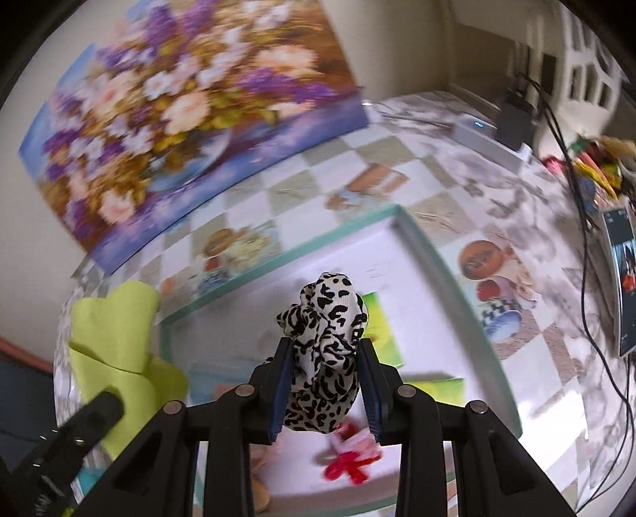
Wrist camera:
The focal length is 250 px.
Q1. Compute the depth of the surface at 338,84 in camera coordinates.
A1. approx. 26.6 cm

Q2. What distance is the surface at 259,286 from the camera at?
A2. approx. 24.3 cm

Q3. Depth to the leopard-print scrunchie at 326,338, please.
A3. approx. 11.0 cm

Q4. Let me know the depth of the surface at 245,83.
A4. approx. 23.9 cm

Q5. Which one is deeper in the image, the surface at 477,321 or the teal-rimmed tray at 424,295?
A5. the teal-rimmed tray at 424,295

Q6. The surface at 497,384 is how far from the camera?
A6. approx. 13.9 cm

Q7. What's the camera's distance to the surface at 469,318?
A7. approx. 16.4 cm

